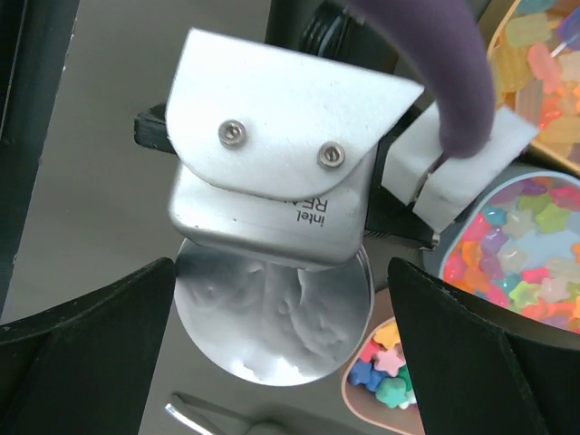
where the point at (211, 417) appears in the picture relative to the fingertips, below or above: below
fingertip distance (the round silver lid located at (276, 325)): 0.025 meters
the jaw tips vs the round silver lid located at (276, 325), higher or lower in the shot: higher
